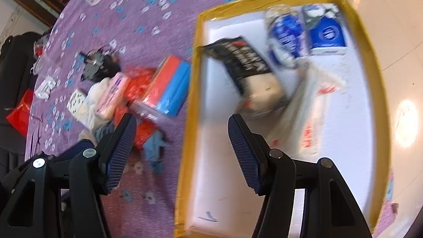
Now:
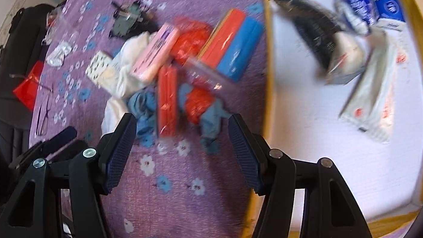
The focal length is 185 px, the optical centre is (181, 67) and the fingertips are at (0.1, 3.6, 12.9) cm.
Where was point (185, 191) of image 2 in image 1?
[142, 201]
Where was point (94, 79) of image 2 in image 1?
[73, 113]
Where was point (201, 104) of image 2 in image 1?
[142, 136]
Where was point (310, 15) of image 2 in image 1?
[228, 60]
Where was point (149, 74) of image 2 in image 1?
[108, 113]
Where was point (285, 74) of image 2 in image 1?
[212, 109]
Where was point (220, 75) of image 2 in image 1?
[159, 113]
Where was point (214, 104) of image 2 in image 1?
[153, 136]
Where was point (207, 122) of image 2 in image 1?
[147, 149]
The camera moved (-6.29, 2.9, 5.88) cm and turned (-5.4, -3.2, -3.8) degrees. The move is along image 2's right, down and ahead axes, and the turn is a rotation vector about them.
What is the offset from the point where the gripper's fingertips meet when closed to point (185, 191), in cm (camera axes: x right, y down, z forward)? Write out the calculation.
Match in image 1: (142, 201)
Lens distortion: too large to triangulate
Depth ≈ 18.0 cm
Right of the camera ≈ 0.5 cm
Down from the camera ≈ 14.3 cm
Offset = (right, down, depth) − fingertips = (0.5, 14.3, 18.0) − (0.1, 3.6, 12.9) = (0.4, 10.7, 5.1) cm
Between the fingers? no
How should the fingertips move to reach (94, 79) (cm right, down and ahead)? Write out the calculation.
Match in image 1: (73, 113)
Lens distortion: too large to triangulate
Depth ≈ 30.1 cm
Right of the camera ≈ -15.3 cm
Down from the camera ≈ 2.1 cm
Offset = (right, down, depth) − fingertips = (-15.3, 2.1, 30.1) − (0.1, 3.6, 12.9) = (-15.4, -1.5, 17.2) cm
Between the fingers? no
